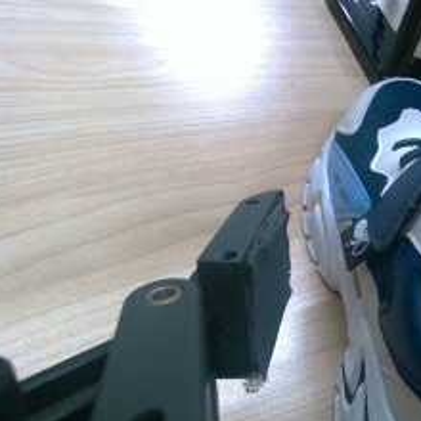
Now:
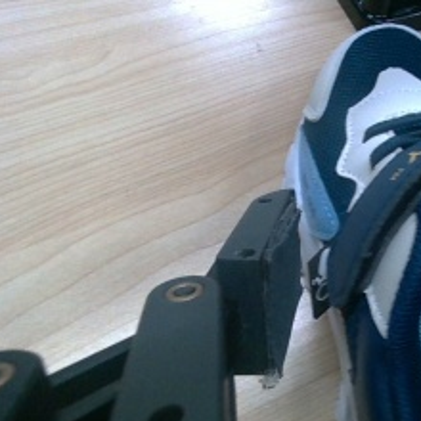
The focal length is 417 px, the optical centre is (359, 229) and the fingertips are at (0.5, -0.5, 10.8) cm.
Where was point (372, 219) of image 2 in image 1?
[418, 182]
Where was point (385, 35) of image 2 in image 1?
[407, 85]
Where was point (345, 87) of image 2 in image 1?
[375, 114]
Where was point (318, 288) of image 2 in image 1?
[353, 247]
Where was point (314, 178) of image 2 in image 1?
[349, 173]
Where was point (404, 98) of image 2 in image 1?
out of view
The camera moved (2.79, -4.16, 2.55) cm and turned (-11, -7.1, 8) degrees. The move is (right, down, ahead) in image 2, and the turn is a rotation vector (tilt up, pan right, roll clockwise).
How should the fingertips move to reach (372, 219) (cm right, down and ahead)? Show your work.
Same point in image 1: (418, 182)
Lens distortion: small
Corrected for the turn = (418, 182) rotated by (11, 7.1, -8) degrees = (462, 84)
Parallax in y = 84 - 219 = -135 px
Pixels from centre = 84 - 229 = -145 px
Depth = (focal length × move down - pixels from centre × move ahead) / parallax = (417 × (-4.16) - (-145) × 2.55) / (-135) = (-1734.72 - (-369.75)) / (-135) = -1364.97 / (-135) = 10.1 cm
Right of the camera = (x - centre x) × depth / focal length = (372 - 359) × 10.1 / 417 = 0.3 cm
Down from the camera = (y - centre y) × depth / focal length = (219 - 229) × 10.1 / 417 = -0.2 cm
Offset = (right, down, depth) - fingertips = (0.3, -0.2, 10.1) - (0.5, -0.5, 10.8) = (-0.2, 0.3, -0.7) cm
Between the fingers? yes
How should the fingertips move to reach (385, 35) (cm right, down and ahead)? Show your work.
Same point in image 1: (407, 85)
Lens distortion: small
Corrected for the turn = (407, 85) rotated by (11, 7.1, -8) degrees = (438, -26)
Parallax in y = -26 - 35 = -61 px
Pixels from centre = -26 - 229 = -255 px
Depth = (focal length × move down - pixels from centre × move ahead) / parallax = (417 × (-4.16) - (-255) × 2.55) / (-61) = (-1734.72 - (-650.25)) / (-61) = -1084.47 / (-61) = 17.8 cm
Right of the camera = (x - centre x) × depth / focal length = (385 - 359) × 17.8 / 417 = 1.1 cm
Down from the camera = (y - centre y) × depth / focal length = (35 - 229) × 17.8 / 417 = -8.3 cm
Offset = (right, down, depth) - fingertips = (1.1, -8.3, 17.8) - (0.5, -0.5, 10.8) = (0.6, -7.8, 7.0) cm
Between the fingers? no
